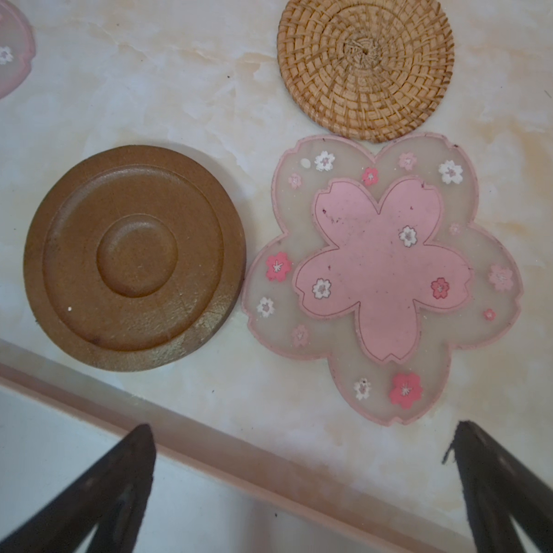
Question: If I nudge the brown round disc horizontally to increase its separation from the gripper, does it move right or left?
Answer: left

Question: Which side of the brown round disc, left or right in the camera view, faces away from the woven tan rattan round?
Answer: left

